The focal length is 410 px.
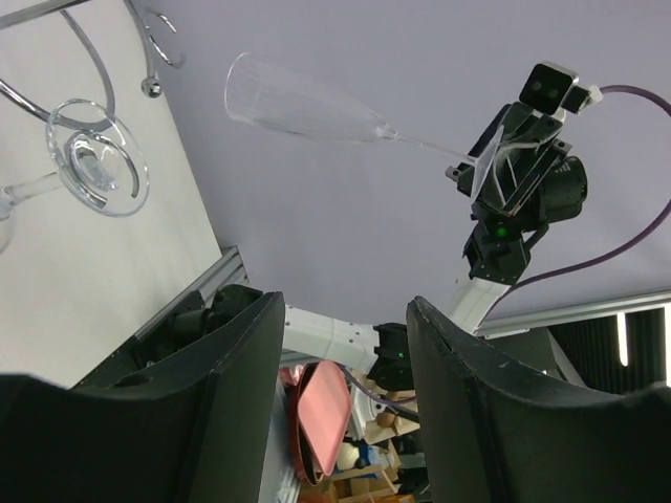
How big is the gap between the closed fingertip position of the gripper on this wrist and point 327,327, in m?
0.477

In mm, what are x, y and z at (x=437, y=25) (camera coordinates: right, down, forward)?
(171, -400, 716)

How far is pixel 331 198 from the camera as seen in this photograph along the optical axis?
2.800ft

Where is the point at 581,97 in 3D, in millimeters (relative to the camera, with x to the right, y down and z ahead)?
(231, -148, 389)

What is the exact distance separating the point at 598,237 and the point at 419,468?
4.101 m

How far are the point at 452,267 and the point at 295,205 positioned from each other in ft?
1.179

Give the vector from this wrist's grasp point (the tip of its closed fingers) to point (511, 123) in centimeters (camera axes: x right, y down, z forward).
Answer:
(15.8, -13.9, 23.0)

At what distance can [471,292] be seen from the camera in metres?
0.535

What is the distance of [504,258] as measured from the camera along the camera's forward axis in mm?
486

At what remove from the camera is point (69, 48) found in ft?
1.828

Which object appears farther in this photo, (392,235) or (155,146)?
(392,235)

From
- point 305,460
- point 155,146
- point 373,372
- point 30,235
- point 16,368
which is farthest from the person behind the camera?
point 305,460

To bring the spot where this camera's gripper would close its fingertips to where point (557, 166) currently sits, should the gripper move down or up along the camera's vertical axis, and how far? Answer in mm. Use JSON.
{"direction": "up", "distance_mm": 111}

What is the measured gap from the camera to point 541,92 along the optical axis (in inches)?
15.89

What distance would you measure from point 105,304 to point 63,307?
0.063 m

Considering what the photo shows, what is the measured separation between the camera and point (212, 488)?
3.07 inches

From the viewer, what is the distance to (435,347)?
0.328ft

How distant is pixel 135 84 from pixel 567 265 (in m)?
0.882

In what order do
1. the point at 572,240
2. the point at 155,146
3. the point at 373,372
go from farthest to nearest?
1. the point at 572,240
2. the point at 155,146
3. the point at 373,372

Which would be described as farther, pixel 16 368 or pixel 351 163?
pixel 351 163

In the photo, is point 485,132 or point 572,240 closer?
point 485,132

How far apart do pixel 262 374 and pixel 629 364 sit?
14.260ft

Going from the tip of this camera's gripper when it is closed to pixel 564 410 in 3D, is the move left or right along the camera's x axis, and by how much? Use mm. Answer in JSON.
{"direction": "right", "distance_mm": 23}

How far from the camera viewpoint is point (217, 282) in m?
0.819

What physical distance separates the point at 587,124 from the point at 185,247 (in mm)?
765

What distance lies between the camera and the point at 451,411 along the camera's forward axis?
87 millimetres

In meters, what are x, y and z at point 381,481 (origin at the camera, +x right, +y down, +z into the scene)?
(0.317, 1.807, 3.202)
